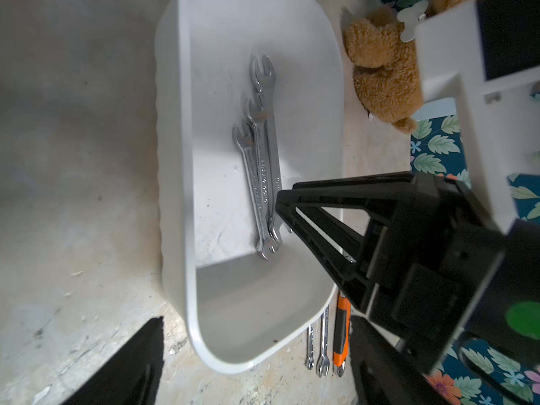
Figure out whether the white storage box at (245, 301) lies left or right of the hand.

left

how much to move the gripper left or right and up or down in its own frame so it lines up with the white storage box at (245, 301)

2 cm left / 8 cm down

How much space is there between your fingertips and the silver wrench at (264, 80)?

about 20 cm

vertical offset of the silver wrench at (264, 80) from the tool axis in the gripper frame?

8 cm up

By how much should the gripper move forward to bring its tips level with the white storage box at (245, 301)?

about 8 cm

